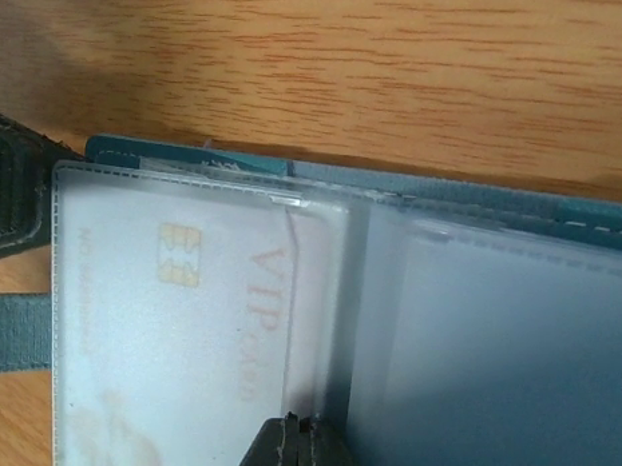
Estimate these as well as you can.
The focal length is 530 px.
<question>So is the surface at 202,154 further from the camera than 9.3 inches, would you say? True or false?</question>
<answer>False</answer>
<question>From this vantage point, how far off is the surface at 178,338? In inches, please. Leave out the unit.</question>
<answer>3.9</answer>
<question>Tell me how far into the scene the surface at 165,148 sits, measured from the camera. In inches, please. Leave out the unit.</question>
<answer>4.1</answer>
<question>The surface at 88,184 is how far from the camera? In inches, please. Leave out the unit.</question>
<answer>3.9</answer>
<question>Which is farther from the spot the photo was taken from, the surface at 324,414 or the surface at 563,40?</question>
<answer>surface at 324,414</answer>
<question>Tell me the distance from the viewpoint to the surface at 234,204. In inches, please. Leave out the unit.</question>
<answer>3.6</answer>
